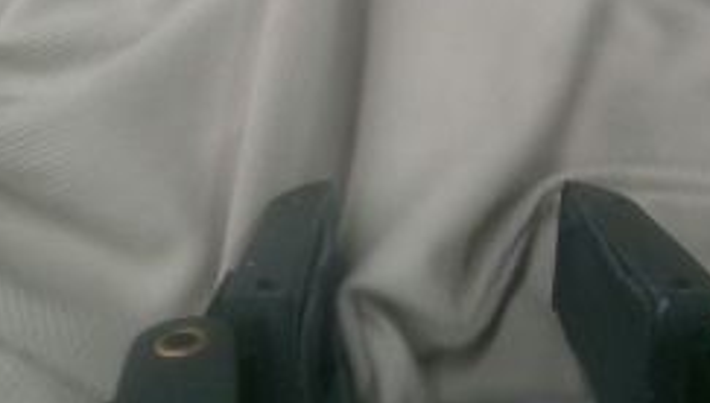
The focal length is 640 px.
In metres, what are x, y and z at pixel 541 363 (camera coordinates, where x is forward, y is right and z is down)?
(0.096, 0.029, 0.025)

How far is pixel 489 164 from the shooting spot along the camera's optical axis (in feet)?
0.327

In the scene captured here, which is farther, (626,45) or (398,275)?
(626,45)

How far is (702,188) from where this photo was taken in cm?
10.3

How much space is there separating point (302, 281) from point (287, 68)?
4.6cm

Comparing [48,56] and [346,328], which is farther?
[48,56]

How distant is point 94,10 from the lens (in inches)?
4.82

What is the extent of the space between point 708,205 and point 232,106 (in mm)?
82

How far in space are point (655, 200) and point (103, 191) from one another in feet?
0.291

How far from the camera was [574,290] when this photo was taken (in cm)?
8.7

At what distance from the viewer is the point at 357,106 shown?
0.374 ft

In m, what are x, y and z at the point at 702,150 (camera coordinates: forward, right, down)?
(0.107, 0.061, -0.009)

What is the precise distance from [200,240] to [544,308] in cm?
5.5

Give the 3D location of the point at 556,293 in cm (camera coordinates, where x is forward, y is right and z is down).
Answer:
(9.3, 3.0, 1.4)

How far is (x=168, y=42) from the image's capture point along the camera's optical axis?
11.5 centimetres

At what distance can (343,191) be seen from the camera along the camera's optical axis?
104mm

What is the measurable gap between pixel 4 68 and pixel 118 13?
0.023 meters

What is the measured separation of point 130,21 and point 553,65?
0.258ft

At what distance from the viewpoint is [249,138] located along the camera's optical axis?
102 millimetres

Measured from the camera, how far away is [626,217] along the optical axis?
0.278ft
